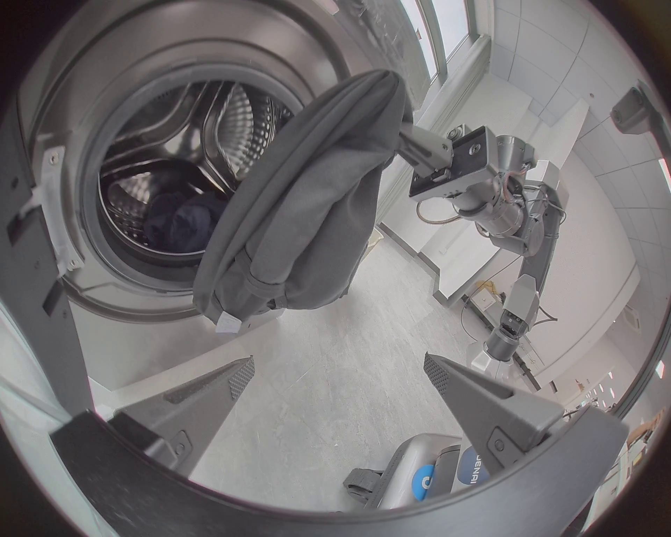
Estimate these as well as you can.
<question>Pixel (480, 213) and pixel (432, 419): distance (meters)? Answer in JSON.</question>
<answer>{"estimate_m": 0.933}</answer>
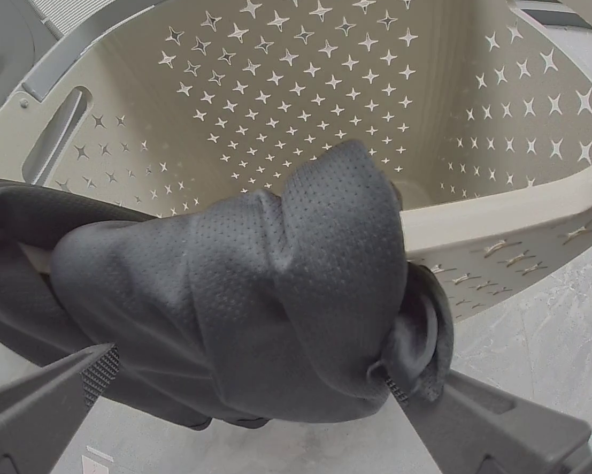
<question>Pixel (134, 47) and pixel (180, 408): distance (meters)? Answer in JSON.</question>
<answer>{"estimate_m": 0.324}</answer>
